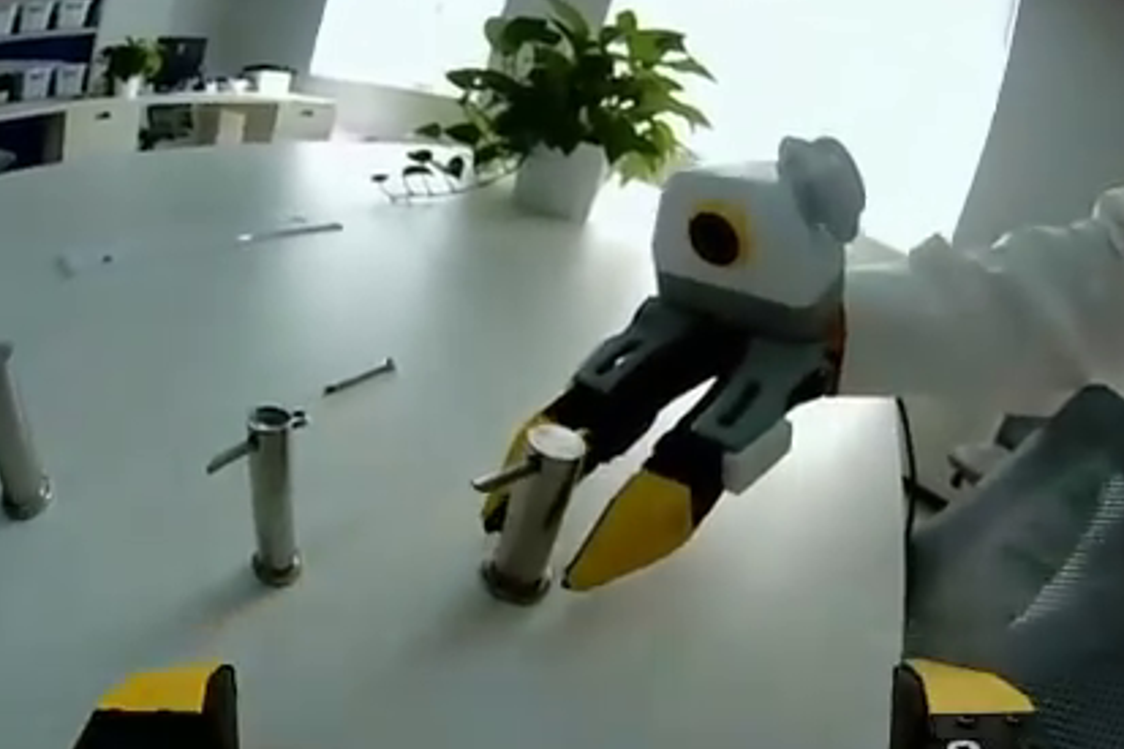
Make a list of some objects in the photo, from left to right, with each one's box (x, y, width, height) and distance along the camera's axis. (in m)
1. green potted plant: [101, 38, 60, 60]; 1.974 m
2. metal cylinder: [248, 406, 60, 180]; 0.150 m
3. metal cylinder: [482, 425, 106, 180]; 0.202 m

